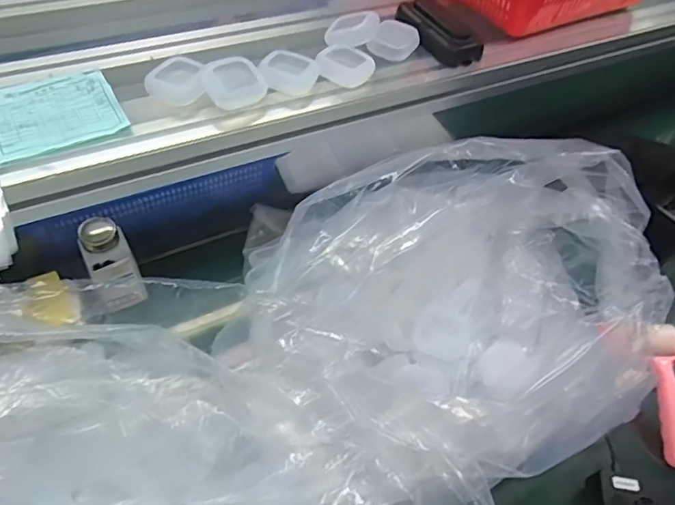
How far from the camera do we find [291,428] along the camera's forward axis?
0.405 metres

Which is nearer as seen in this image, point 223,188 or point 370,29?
point 370,29

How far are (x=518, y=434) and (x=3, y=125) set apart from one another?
490mm

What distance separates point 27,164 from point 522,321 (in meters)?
0.476

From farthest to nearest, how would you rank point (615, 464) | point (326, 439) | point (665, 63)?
point (665, 63) → point (615, 464) → point (326, 439)

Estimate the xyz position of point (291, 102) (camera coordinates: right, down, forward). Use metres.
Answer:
(-0.044, -0.145, 0.503)

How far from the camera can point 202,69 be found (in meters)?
0.467

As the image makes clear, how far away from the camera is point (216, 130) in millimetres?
481

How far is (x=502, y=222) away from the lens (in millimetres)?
604

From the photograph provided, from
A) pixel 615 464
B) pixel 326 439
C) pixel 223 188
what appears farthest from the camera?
pixel 223 188

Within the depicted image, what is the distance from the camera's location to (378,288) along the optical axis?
53.2cm

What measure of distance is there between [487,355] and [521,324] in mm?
50

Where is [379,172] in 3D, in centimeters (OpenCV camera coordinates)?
(3.6, -6.9, 44.8)

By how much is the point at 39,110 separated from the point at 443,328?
42.1 centimetres

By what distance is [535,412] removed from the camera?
43.6 cm

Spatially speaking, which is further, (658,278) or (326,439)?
(658,278)

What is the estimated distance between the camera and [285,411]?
1.327ft

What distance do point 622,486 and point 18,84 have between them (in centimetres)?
70.1

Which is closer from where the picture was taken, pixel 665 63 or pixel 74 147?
pixel 74 147

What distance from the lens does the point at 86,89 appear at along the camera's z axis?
460mm

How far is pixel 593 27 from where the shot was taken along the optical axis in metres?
0.638

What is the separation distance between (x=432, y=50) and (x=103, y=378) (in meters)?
0.440

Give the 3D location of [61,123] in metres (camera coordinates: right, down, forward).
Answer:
(-0.231, -0.108, 0.437)
